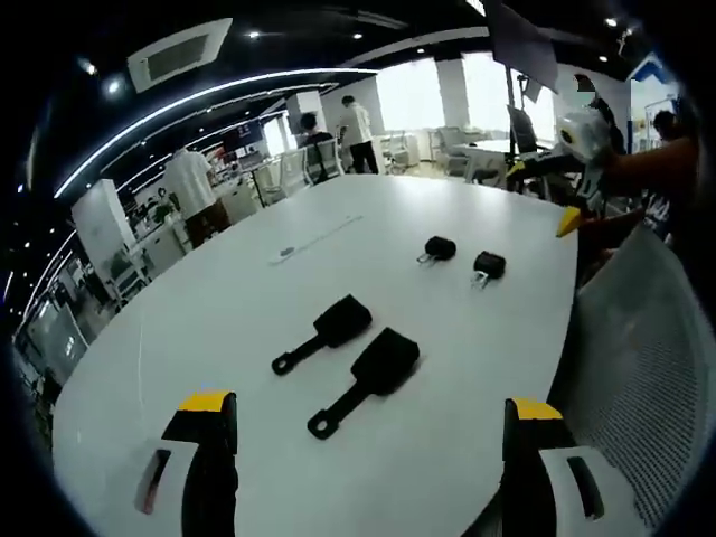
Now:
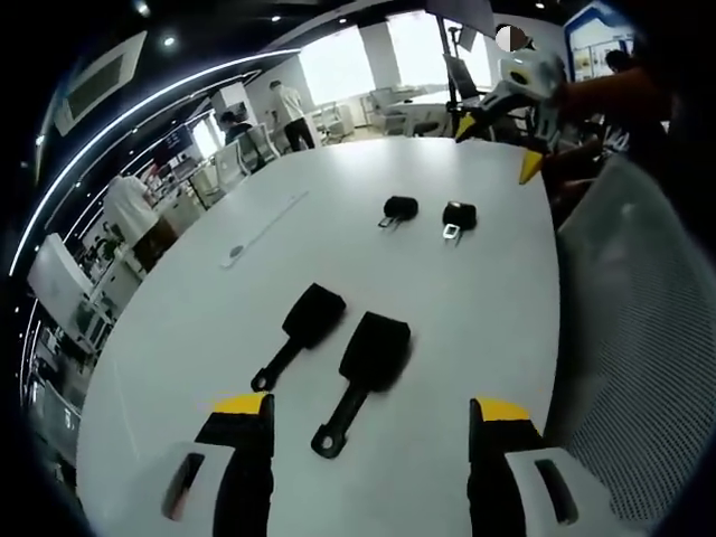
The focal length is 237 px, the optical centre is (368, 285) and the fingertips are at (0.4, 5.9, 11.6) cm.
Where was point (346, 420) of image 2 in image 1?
[344, 411]
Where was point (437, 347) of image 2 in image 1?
[441, 369]
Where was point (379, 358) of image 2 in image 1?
[387, 367]
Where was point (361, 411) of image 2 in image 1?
[360, 406]
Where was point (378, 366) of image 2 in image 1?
[384, 373]
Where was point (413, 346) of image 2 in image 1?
[420, 363]
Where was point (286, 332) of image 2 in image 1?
[316, 329]
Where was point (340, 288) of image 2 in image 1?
[371, 303]
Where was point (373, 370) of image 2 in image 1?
[379, 375]
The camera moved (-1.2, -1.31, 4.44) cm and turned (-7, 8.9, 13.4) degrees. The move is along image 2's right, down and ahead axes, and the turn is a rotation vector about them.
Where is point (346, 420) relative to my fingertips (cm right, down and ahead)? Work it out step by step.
Same point in image 1: (344, 411)
Lens distortion: significant, but it mostly cancels in the depth
Corrected for the turn = (344, 411) rotated by (7, -8.9, -13.4) degrees = (335, 384)
Parallax in y = 384 - 420 = -36 px
Pixels from centre = 384 - 285 = 99 px
Depth = (focal length * move down - pixels from centre * move ahead) / parallax = (237 * (-1.31) - 99 * 4.44) / (-36) = (-310.47 - 439.56) / (-36) = -750.03 / (-36) = 20.8 cm
Right of the camera ~ -2.2 cm
Down from the camera ~ 13.3 cm
From the fingertips = (right, down, depth) - fingertips = (-2.2, 13.3, 20.8) - (0.4, 5.9, 11.6) = (-2.6, 7.4, 9.2) cm
If I closed now, would that point be between the fingertips? no
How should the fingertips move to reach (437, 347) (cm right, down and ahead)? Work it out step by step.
Same point in image 1: (441, 369)
Lens distortion: too large to triangulate
Depth by eye ~ 23.2 cm
Right of the camera ~ 7.1 cm
Down from the camera ~ 6.4 cm
From the fingertips = (right, down, depth) - fingertips = (7.1, 6.4, 23.2) - (0.4, 5.9, 11.6) = (6.7, 0.5, 11.6) cm
If I closed now, would that point be between the fingertips? no
